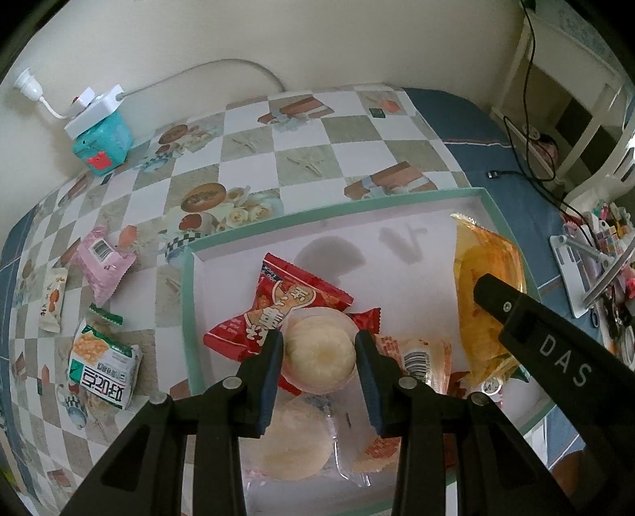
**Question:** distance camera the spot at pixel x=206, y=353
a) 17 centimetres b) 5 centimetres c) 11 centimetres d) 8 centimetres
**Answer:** a) 17 centimetres

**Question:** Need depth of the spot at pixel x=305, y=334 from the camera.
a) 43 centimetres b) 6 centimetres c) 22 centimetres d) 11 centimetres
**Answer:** d) 11 centimetres

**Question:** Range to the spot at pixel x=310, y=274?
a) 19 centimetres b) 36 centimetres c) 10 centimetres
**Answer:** a) 19 centimetres

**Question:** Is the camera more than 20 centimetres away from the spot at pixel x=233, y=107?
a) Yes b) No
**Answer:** a) Yes

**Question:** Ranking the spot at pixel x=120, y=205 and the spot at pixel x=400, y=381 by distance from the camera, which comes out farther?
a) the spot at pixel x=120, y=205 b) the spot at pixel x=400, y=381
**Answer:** a) the spot at pixel x=120, y=205

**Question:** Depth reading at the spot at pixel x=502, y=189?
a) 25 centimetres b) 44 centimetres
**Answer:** a) 25 centimetres

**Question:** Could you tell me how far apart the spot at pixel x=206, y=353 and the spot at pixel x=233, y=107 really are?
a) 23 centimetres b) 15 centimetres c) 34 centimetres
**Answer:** c) 34 centimetres

